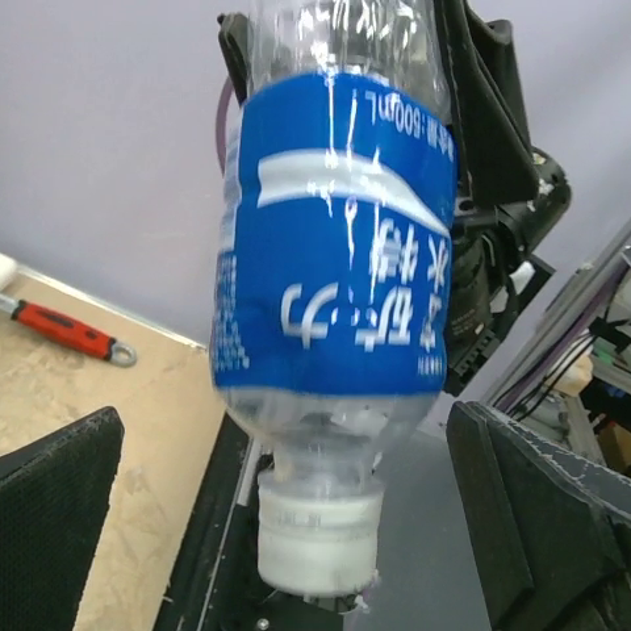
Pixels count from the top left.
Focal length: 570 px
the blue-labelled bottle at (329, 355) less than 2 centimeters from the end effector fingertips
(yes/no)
no

